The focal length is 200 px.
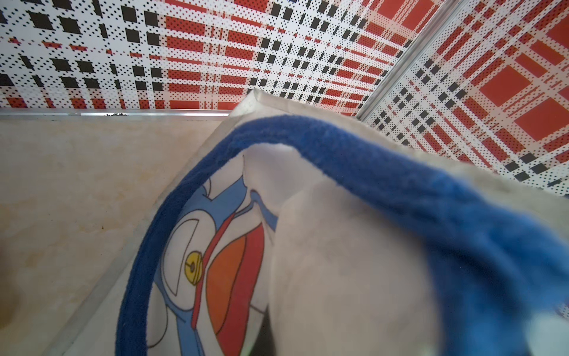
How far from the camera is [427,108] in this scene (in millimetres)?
678

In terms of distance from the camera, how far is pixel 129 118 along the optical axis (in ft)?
1.410

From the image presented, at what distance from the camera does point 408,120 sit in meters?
0.731

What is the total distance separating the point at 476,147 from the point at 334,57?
1.599ft

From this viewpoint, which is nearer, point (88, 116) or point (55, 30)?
point (55, 30)

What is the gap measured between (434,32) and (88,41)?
34.89 inches

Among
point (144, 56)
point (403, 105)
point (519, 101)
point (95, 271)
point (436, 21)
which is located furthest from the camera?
point (403, 105)

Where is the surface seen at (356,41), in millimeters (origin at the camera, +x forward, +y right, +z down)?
(582, 204, -366)

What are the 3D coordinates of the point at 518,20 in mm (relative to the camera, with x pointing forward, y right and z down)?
(494, 578, -363)

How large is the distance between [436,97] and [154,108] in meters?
0.838

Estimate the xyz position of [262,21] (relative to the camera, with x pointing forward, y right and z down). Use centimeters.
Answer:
(43.5, -5.2, -31.6)

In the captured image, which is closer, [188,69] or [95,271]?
[95,271]

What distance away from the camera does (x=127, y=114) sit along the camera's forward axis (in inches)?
17.25

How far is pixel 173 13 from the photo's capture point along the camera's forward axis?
0.361m

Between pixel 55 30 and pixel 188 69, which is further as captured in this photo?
pixel 188 69

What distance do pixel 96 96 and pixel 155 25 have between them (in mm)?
197

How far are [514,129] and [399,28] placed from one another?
0.405 meters

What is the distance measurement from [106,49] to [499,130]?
0.935 m

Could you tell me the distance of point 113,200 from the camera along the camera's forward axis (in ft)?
1.096

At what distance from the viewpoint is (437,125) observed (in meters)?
0.660

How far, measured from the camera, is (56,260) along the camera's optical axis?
26.9 centimetres

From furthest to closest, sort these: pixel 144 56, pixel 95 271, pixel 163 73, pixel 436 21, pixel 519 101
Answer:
pixel 436 21
pixel 519 101
pixel 163 73
pixel 144 56
pixel 95 271

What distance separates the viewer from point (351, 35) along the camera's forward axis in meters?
0.557
